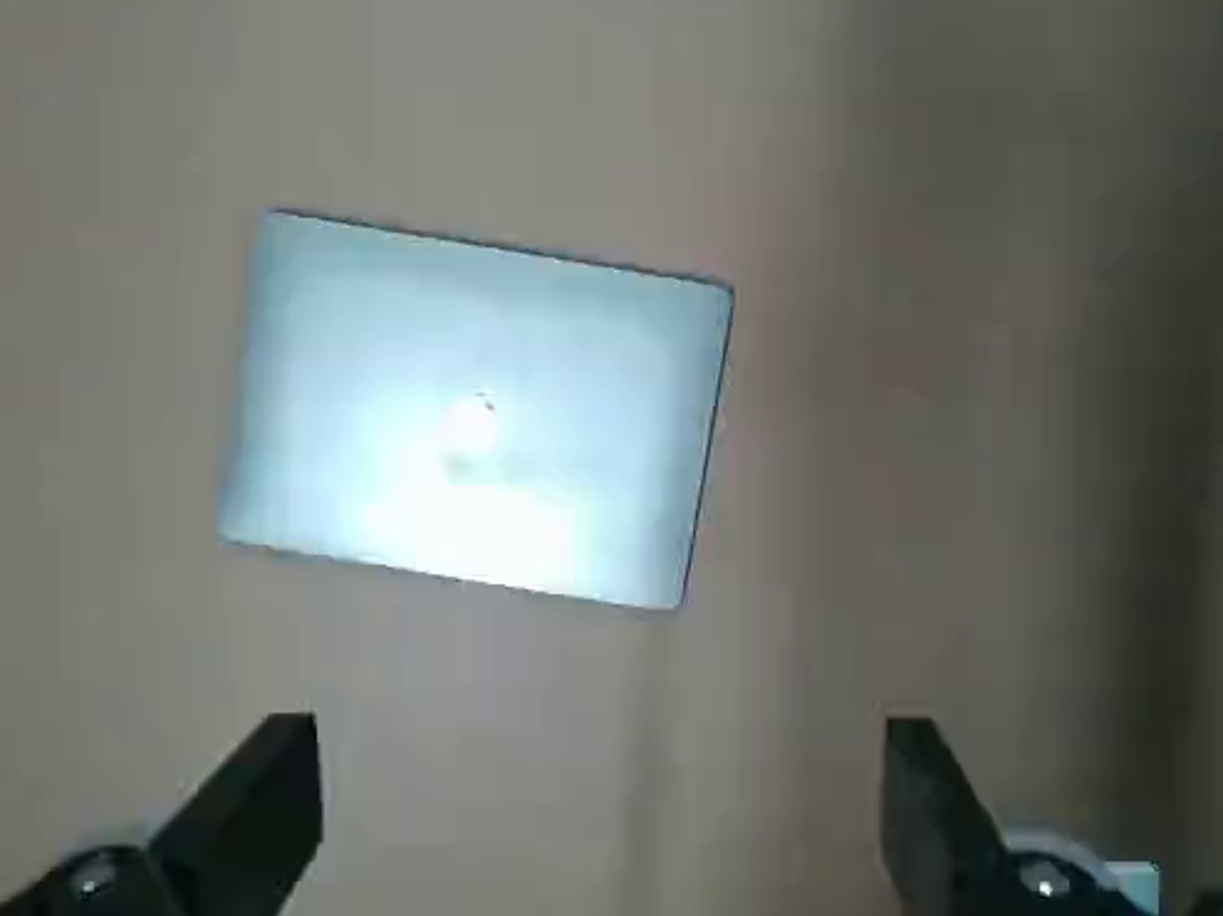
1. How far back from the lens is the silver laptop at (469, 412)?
The camera is 62.2 centimeters from the silver laptop at (469, 412).
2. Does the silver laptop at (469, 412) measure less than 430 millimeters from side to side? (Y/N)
Y
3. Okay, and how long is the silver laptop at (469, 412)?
Probably 30.5 centimeters.
